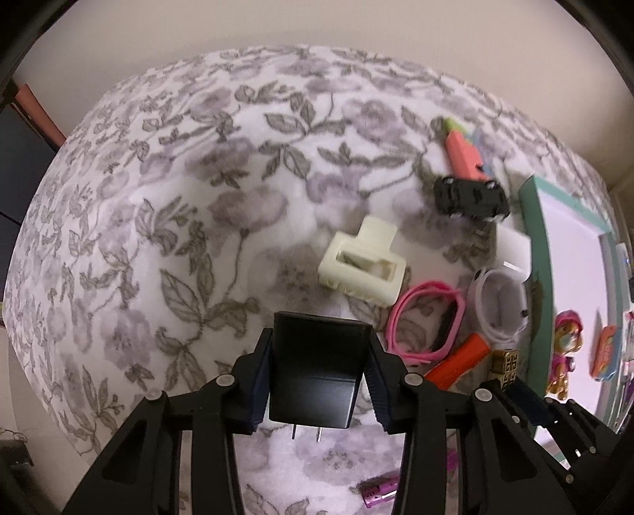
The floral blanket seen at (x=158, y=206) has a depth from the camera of 197 millimetres.
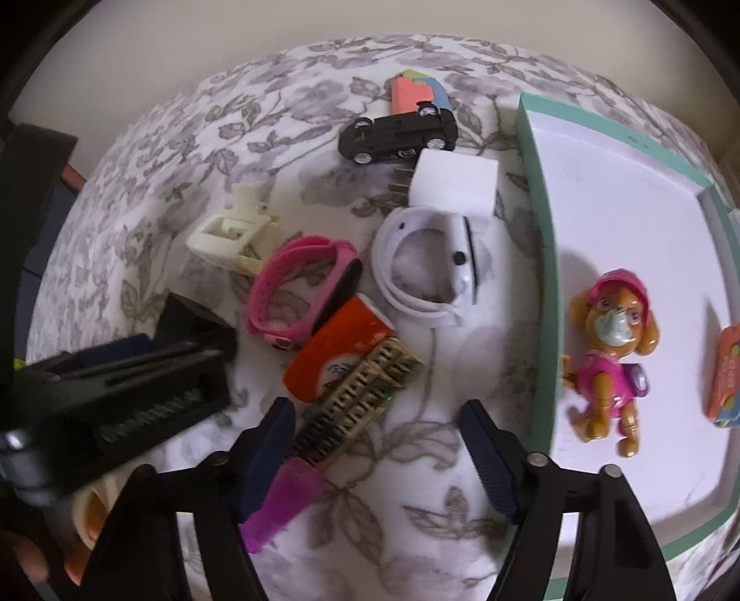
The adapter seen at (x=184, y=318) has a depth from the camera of 128 millimetres.
